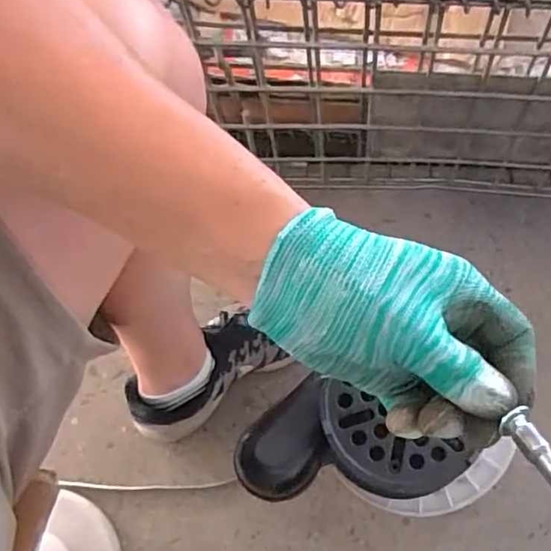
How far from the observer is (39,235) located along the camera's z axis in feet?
1.245

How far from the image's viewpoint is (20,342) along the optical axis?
0.414 m

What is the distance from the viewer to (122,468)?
73.6 cm

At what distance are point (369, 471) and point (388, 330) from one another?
20.7cm

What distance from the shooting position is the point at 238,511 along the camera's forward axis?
2.277 ft

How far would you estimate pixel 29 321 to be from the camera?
0.407m

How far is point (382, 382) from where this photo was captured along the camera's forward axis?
0.969ft

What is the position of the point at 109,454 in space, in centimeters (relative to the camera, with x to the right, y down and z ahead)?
(-21.1, 23.7, 74.6)

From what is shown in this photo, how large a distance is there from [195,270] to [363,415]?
20.7cm

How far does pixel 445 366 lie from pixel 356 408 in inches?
7.55

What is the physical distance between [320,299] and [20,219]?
0.692 feet

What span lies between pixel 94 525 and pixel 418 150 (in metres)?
0.587

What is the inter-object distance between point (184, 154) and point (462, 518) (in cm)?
57.9

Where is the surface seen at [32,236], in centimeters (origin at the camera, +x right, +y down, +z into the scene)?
(-14.5, -2.0, 38.0)

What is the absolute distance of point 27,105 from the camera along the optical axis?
27.8cm

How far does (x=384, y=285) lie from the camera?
9.87 inches

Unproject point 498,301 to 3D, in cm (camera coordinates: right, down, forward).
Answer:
(11.3, 1.4, 27.2)

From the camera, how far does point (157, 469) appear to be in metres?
0.729
